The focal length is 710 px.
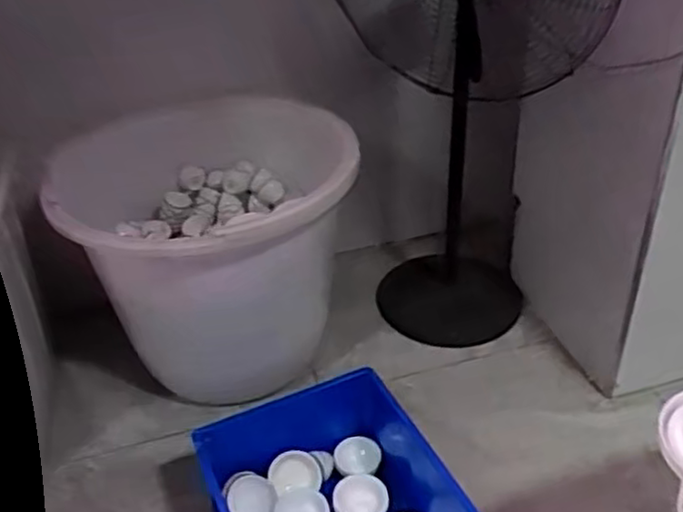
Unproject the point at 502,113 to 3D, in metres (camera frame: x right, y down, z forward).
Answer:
(0.386, -0.340, 1.694)

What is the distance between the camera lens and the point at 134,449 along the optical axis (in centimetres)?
171.0

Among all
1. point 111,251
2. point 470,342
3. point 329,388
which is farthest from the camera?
point 470,342

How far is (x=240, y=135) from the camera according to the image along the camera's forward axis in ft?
6.107

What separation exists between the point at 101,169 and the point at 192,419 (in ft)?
2.219

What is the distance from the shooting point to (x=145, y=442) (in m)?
1.719

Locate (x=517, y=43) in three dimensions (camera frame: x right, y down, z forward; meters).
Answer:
(0.382, -0.463, 1.540)

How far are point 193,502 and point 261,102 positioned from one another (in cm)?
98.9

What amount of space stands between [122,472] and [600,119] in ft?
4.502

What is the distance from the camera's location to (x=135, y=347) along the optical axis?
1806mm

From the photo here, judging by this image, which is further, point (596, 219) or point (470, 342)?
point (470, 342)

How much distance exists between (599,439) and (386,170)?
90.6 cm

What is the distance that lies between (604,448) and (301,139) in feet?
3.443

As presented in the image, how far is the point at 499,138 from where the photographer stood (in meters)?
1.789

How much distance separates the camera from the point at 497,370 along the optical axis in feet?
6.136

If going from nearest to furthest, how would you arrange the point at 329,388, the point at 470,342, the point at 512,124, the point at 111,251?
the point at 111,251, the point at 329,388, the point at 512,124, the point at 470,342

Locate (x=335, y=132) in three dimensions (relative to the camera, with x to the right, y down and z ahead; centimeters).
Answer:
(-1.5, -31.4, 180.5)

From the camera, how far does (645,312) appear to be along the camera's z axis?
5.779 ft

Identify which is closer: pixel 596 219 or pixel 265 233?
pixel 265 233

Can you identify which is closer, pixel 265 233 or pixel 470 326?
pixel 265 233

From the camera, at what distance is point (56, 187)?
1.742 meters

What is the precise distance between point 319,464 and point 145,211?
0.790 meters

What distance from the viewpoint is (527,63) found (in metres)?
1.548
